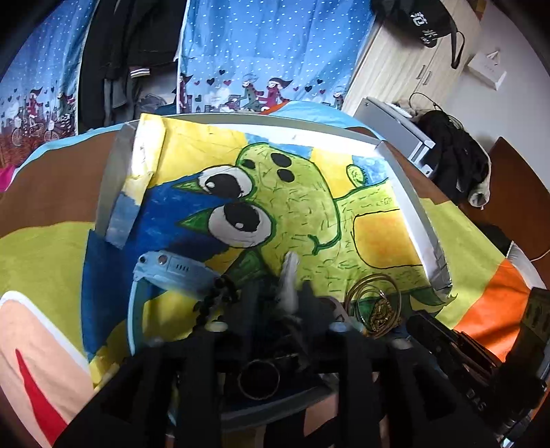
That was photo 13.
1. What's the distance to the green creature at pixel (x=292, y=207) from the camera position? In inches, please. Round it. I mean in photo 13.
8
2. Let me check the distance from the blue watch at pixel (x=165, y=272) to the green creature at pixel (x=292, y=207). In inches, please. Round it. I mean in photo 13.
5
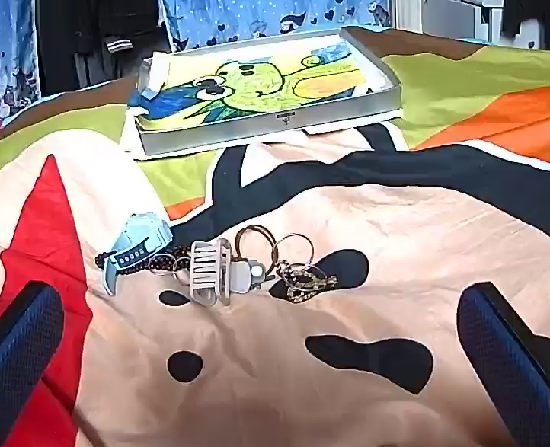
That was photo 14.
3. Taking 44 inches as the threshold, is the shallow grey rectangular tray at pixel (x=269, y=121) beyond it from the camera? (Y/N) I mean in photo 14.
N
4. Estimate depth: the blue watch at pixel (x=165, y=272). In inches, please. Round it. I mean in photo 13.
4
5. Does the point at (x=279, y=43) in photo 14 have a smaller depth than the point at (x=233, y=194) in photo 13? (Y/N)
N
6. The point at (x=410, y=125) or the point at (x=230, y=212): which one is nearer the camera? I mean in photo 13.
point at (x=230, y=212)
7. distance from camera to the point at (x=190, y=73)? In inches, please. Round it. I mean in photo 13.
20
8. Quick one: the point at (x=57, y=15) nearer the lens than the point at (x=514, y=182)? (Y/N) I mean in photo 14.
N
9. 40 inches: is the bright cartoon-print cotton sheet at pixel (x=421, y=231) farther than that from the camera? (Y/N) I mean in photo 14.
N
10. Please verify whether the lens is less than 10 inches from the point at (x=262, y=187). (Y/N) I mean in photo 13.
Y
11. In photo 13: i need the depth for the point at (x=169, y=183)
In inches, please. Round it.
7
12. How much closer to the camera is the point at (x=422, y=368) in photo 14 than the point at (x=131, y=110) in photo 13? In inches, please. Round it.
14
